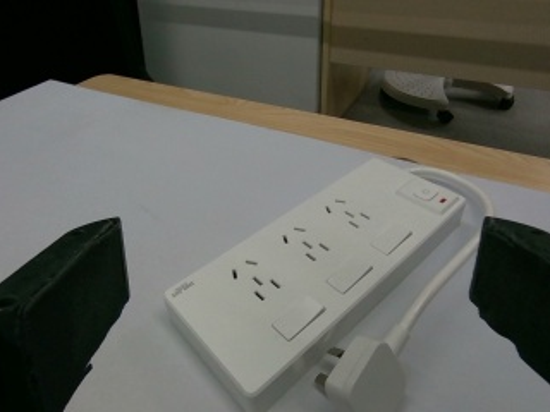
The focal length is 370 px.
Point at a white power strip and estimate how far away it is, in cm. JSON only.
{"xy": [272, 302], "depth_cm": 21.5}
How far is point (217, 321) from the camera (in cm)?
20.8
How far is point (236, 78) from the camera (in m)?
1.61
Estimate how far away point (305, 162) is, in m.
0.37
